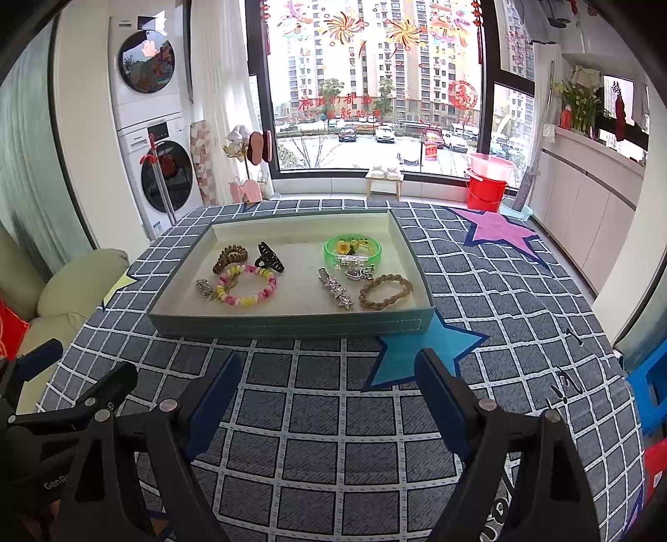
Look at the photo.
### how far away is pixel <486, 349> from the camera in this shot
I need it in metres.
It's about 0.210 m away.

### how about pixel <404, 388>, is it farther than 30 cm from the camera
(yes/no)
no

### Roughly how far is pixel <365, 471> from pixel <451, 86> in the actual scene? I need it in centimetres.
221.2 cm

